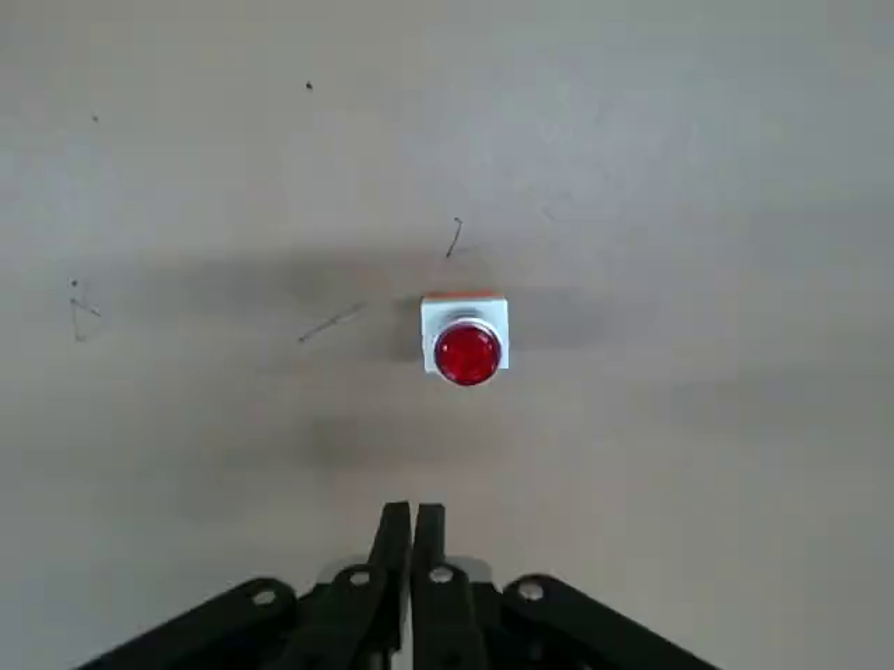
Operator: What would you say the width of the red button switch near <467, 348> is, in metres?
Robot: 0.024 m.
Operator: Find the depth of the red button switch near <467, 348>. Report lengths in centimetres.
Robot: 20.2 cm.
